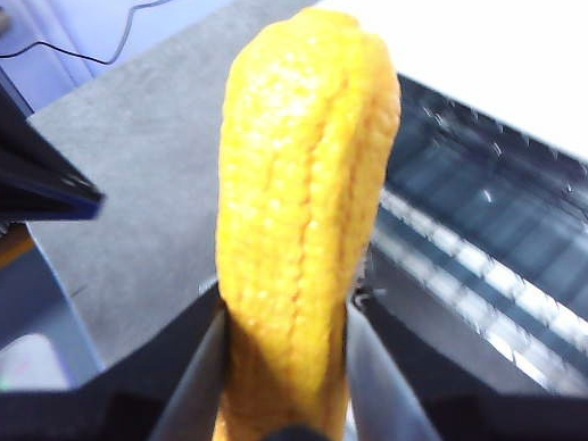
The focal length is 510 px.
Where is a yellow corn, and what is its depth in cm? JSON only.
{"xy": [301, 198], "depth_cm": 10.1}
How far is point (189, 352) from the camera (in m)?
0.09
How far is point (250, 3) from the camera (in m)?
0.80
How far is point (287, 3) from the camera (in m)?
0.78
